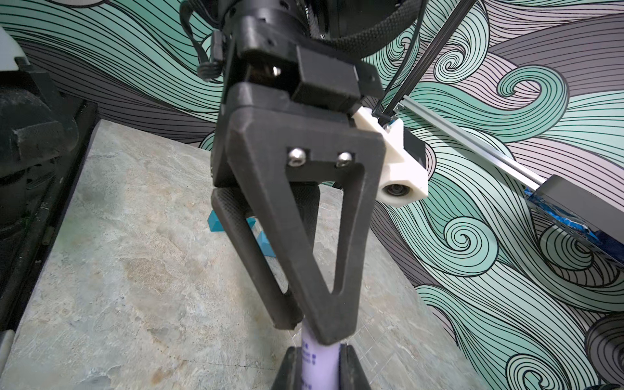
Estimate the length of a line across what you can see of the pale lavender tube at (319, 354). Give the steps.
True size ≈ 1.4 cm
Edges: (302, 354), (339, 354)
Size in the image = 339 − 302 = 37 px
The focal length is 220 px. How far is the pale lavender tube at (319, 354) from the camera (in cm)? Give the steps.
Depth = focal length × true size ÷ size in the image = 220 × 1.4 ÷ 37 = 8.3 cm
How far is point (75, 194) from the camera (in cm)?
26.3
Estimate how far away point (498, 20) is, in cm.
58.3
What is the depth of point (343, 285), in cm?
8.7
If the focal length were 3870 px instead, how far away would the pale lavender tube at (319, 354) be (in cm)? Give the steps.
Depth = focal length × true size ÷ size in the image = 3870 × 1.4 ÷ 37 = 146.4 cm
